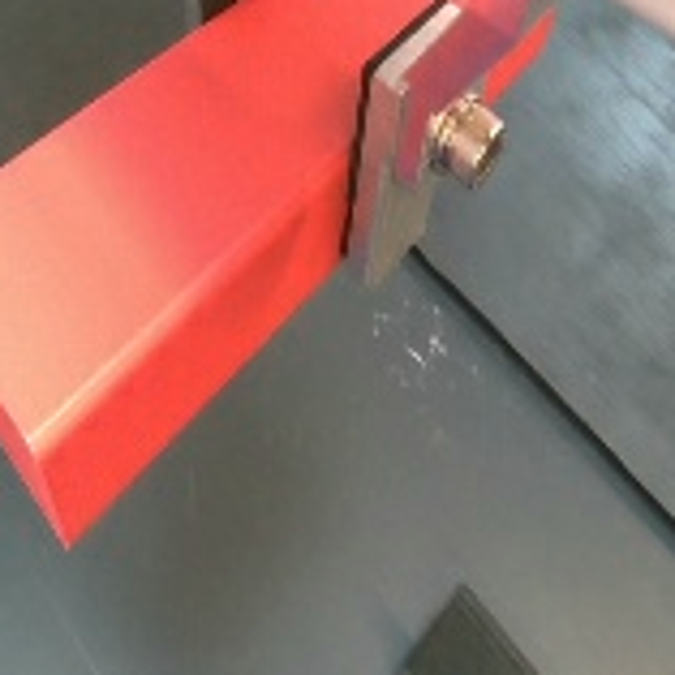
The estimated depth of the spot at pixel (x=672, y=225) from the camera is 372 mm.
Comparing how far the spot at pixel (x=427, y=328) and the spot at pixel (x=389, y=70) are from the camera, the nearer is the spot at pixel (x=389, y=70).
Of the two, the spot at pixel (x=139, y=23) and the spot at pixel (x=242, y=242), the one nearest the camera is the spot at pixel (x=242, y=242).
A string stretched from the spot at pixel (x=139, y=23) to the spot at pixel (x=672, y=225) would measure 304 mm.
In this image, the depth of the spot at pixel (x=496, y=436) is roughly 384 mm.
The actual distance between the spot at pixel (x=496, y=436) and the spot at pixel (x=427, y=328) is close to 59 mm.
